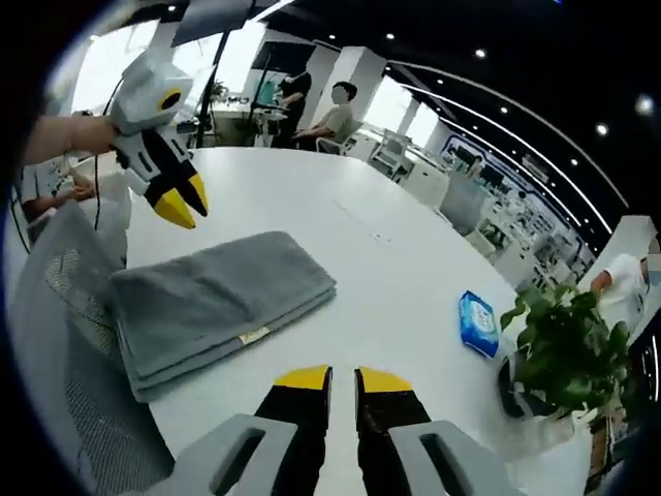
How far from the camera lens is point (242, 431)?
48 mm

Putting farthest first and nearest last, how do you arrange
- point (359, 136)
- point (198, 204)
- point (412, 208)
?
point (359, 136)
point (412, 208)
point (198, 204)

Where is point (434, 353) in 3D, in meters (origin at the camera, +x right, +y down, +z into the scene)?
(0.179, 0.168, 0.354)

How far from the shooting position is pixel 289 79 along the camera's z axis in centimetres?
200.6

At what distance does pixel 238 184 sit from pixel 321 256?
1.108ft

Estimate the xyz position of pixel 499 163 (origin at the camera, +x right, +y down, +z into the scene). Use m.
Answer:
(4.828, -2.999, 4.706)

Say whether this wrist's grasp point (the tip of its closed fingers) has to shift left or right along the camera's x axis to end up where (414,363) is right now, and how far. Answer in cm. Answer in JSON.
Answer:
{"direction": "right", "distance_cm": 11.7}

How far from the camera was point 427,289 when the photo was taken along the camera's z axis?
0.494 meters

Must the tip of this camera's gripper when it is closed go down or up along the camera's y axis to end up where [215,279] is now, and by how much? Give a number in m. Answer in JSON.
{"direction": "up", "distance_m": 0.031}

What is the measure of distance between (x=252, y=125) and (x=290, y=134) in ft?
1.772

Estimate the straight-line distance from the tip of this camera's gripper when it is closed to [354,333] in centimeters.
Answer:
20.8

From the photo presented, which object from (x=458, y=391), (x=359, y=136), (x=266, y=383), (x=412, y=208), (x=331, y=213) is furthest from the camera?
(x=359, y=136)

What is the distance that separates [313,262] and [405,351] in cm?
22.5

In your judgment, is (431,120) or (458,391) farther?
(431,120)

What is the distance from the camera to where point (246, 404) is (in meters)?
0.194

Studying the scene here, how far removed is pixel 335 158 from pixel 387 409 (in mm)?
1185

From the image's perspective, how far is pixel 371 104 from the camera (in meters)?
4.146

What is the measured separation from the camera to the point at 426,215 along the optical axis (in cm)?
92.5

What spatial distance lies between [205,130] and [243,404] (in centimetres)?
109.9

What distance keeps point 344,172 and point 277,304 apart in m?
0.798

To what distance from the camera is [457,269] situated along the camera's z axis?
645 millimetres

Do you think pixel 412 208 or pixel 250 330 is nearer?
pixel 250 330

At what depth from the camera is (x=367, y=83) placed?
3.491 metres

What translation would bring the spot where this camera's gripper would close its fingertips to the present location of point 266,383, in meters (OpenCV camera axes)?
(-0.097, 0.089, 0.096)

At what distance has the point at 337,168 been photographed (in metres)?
0.934

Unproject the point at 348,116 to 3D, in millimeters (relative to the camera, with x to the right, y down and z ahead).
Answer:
(105, -1503, 1854)

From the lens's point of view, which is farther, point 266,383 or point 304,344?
point 304,344
